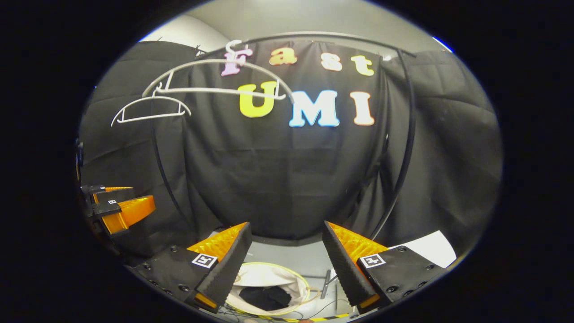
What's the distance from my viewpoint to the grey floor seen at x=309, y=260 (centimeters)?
96.6 centimeters.
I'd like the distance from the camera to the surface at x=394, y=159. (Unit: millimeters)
805 millimeters.
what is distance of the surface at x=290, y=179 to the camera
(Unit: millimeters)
1009 millimeters.
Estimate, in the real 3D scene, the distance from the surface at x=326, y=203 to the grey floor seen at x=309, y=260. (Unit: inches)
23.7 inches.
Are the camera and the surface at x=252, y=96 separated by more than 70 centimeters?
Yes.
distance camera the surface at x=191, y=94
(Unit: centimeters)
82.1 centimeters.
